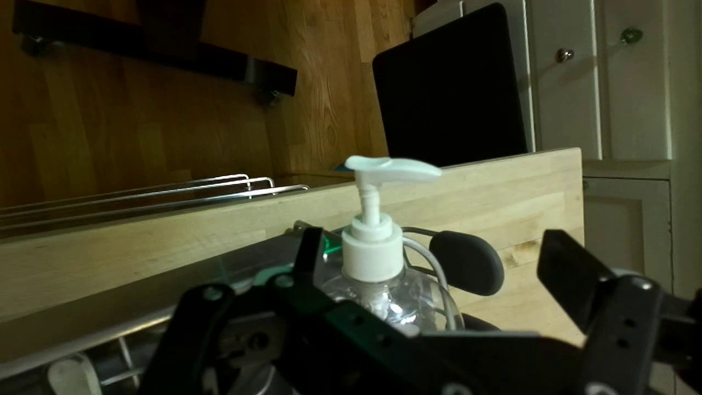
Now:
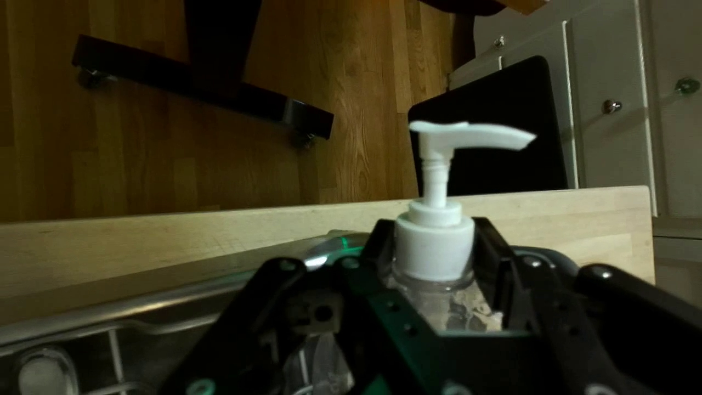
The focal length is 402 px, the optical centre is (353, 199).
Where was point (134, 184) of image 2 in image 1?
[99, 153]
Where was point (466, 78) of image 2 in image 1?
[430, 24]
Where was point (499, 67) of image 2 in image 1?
[460, 13]
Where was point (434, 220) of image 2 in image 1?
[371, 236]
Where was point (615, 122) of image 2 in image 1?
[566, 70]
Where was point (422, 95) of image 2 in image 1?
[385, 43]
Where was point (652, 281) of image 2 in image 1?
[580, 232]
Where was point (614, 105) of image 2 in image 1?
[566, 54]
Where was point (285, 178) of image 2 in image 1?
[253, 137]
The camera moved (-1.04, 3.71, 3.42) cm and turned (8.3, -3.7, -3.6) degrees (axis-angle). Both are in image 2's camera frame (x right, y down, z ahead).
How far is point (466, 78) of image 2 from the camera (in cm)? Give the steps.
In image 1: (430, 24)
Lens distortion: small
Corrected for the turn = (430, 24) rotated by (-8.3, 3.7, 3.6) degrees = (462, 93)
Disparity in y = 93 - 78 = 15 px
Pixels from centre = 93 - 199 = -106 px
Depth = (focal length * move down - pixels from centre * move ahead) / disparity = (402 * 3.71 - (-106) * 3.42) / 15 = (1491.42 - (-362.52)) / 15 = 1853.94 / 15 = 123.6 cm
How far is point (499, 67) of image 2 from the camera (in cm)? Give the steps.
In image 1: (460, 13)
Lens distortion: small
Corrected for the turn = (460, 13) rotated by (-8.3, 3.7, 3.6) degrees = (491, 84)
Disparity in y = 84 - 67 = 17 px
Pixels from centre = 84 - 199 = -115 px
Depth = (focal length * move down - pixels from centre * move ahead) / disparity = (402 * 3.71 - (-115) * 3.42) / 17 = (1491.42 - (-393.3)) / 17 = 1884.72 / 17 = 110.9 cm
